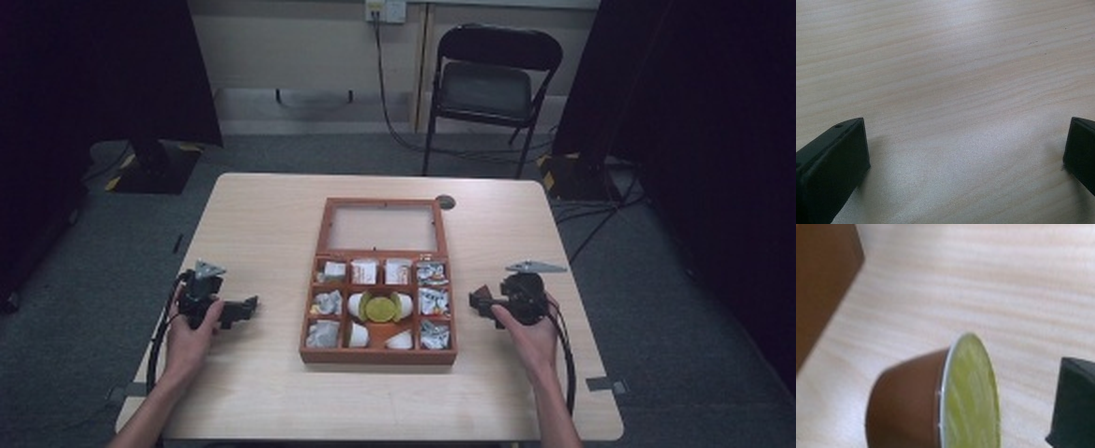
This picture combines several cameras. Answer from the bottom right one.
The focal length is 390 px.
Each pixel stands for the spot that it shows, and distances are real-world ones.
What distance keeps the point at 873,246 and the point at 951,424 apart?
12.1 centimetres

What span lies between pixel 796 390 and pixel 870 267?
2.73 inches

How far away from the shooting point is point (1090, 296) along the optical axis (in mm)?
170

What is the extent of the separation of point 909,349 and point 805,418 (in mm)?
50

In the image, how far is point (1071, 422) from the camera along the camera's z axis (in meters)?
0.094

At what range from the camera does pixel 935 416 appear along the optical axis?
9.7cm

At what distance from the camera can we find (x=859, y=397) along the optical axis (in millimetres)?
150

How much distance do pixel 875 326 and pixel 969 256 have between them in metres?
0.055

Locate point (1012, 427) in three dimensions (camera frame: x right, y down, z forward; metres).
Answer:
(0.023, 0.033, 0.142)

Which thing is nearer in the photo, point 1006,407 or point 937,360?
point 937,360

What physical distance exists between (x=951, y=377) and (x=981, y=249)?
0.370 ft

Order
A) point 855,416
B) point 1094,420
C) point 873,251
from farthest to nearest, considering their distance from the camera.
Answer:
point 873,251, point 855,416, point 1094,420

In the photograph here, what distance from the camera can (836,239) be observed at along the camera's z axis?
0.158 metres

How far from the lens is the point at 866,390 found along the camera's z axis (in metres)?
0.152

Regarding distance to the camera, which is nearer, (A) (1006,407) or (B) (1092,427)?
(B) (1092,427)

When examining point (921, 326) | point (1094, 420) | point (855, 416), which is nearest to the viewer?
point (1094, 420)

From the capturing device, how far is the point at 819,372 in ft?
0.514

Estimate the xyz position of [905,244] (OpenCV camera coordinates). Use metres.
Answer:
(-0.020, -0.045, 0.193)

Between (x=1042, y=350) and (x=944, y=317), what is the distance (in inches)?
1.64

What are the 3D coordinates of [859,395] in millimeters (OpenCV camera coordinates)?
(-35, 24, 150)

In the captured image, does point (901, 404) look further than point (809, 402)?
No

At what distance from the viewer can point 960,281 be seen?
7.01 inches

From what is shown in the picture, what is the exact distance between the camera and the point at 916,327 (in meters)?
0.166
